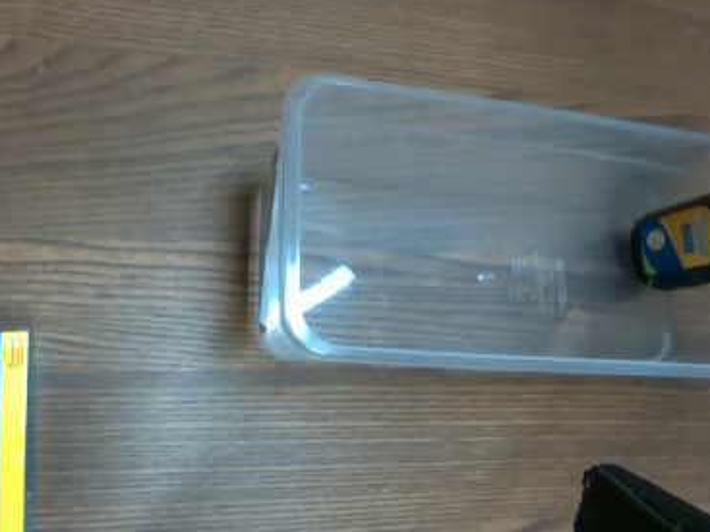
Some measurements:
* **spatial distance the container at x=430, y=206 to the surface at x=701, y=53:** 11.8 in
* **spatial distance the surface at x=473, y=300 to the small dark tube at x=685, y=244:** 5.3 in
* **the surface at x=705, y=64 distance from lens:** 21.5 in
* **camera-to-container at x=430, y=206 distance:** 16.3 in
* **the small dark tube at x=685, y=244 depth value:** 16.3 in
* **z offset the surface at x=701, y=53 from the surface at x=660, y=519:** 18.4 in
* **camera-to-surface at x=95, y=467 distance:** 11.9 in
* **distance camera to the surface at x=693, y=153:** 15.2 in
